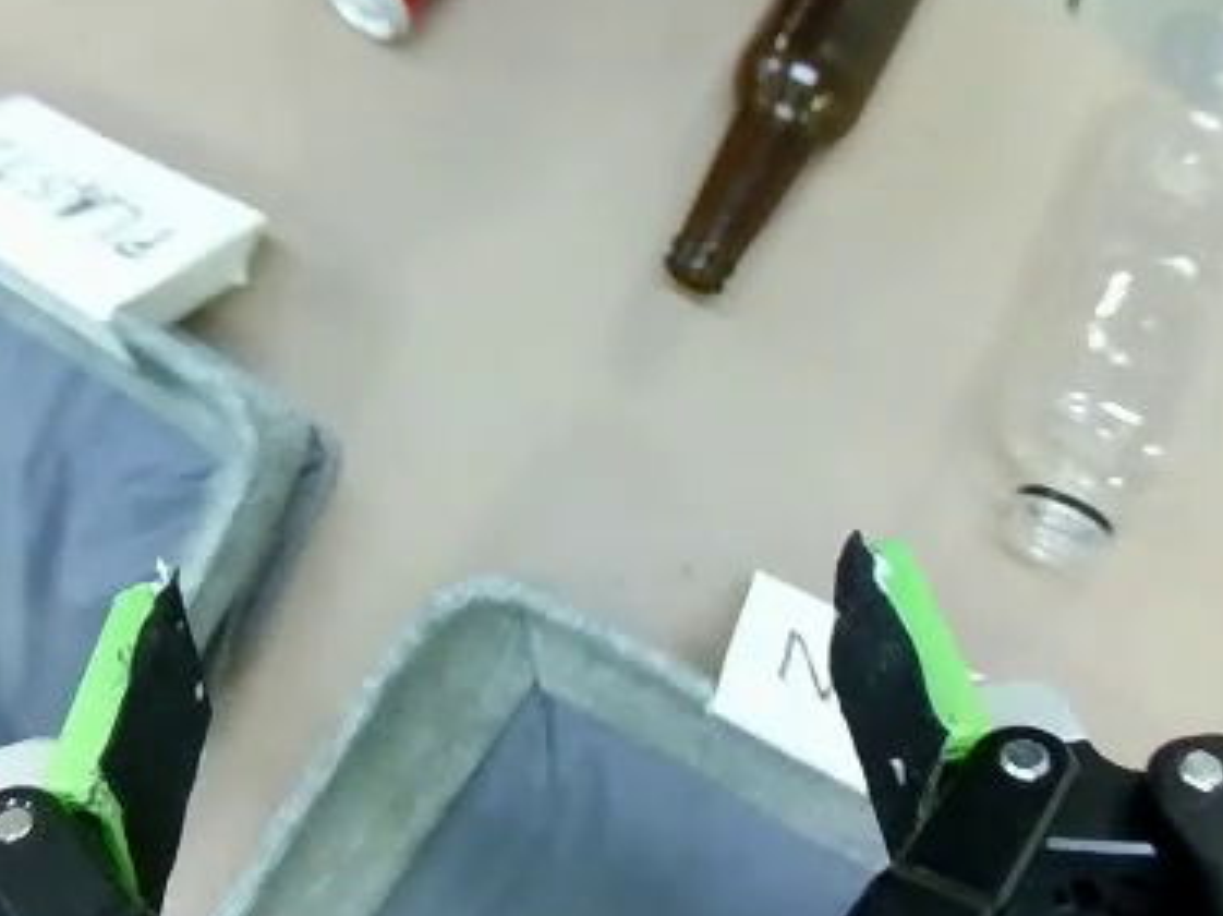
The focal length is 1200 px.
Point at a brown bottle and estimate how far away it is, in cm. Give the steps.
Position in the image: (812, 89)
Opposite edges: (743, 55), (858, 118)
Size in pixels = sqrt((858 - 743)**2 + (118 - 55)**2) = 131 px
Actual size ~ 5.0 cm
Depth = focal length * actual size / size in pixels = 1200 * 5.0 / 131 = 45.8 cm
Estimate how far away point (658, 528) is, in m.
0.447
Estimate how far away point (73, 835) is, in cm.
9.9
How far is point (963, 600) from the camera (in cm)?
43.1
